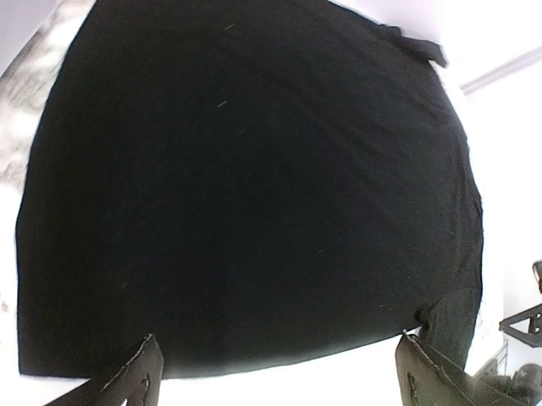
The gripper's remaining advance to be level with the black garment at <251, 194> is 0.17 m.
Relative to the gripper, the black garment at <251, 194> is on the left.
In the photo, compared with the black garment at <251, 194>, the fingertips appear lower.
